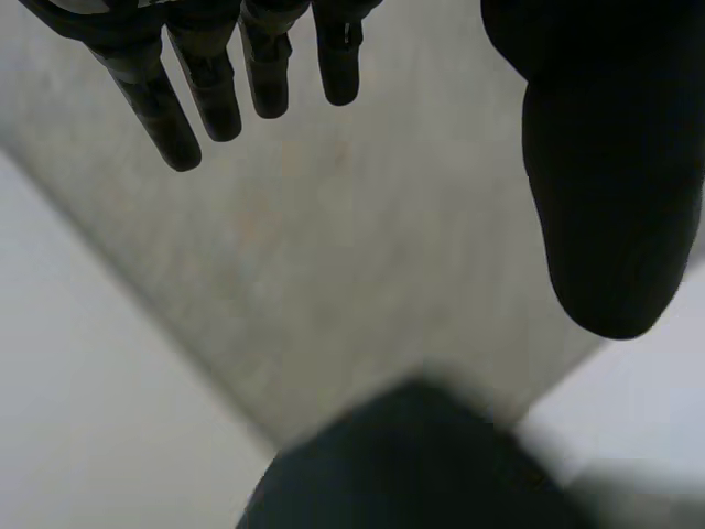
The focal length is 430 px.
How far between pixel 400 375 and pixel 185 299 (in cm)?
28.9

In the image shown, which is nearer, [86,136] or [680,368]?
[680,368]

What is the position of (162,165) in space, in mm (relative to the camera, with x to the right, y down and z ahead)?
(-238, -128, 537)

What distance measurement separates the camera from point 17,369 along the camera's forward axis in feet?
1.528

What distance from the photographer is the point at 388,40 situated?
1.742 feet

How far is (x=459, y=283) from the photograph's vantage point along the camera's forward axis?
547 mm

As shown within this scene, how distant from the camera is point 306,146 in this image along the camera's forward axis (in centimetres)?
53.7

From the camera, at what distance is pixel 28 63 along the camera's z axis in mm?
528

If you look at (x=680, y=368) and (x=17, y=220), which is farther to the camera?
(x=17, y=220)

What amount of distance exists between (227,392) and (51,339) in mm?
209

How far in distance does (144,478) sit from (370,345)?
29.6 centimetres

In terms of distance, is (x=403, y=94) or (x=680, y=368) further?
(x=403, y=94)

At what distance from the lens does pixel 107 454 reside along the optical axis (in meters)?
0.463

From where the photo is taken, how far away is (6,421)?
444mm

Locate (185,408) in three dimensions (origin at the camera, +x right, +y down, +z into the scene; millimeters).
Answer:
(-203, 170, 521)

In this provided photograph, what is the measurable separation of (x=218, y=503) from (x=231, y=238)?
316 millimetres

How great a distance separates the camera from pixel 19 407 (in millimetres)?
447

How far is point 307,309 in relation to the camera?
548 millimetres

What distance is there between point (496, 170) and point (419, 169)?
97 mm

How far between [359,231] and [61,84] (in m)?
0.412

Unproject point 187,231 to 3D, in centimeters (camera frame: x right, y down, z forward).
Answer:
(-20.8, -4.6, 54.1)
